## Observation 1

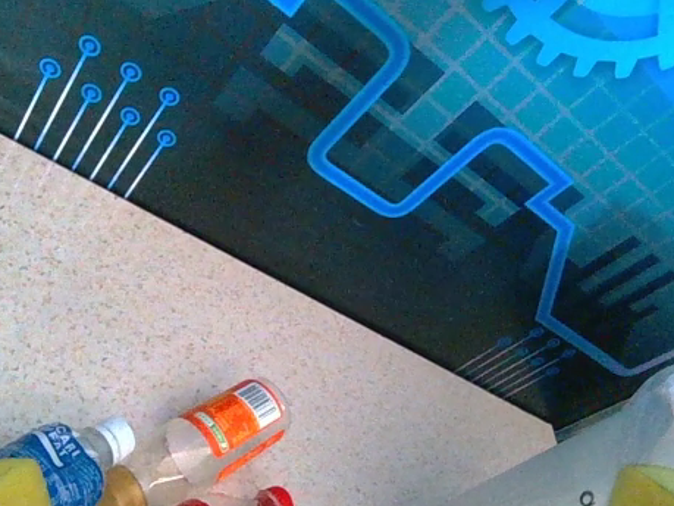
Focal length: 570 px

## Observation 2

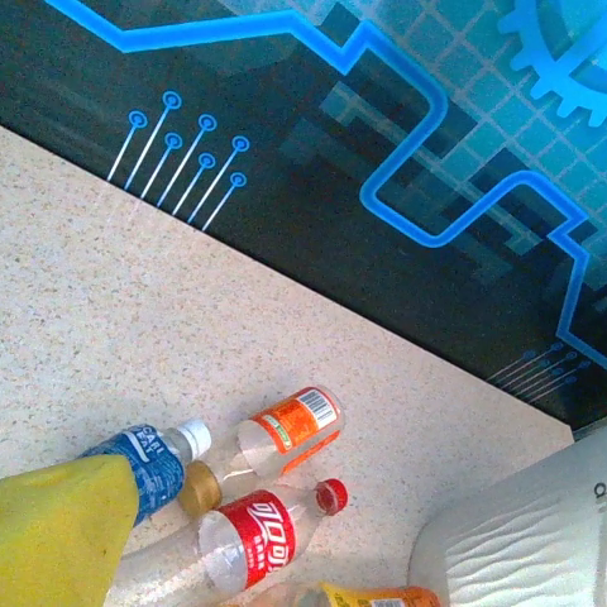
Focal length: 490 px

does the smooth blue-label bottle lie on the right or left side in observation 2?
Left
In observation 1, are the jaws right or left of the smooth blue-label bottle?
Right
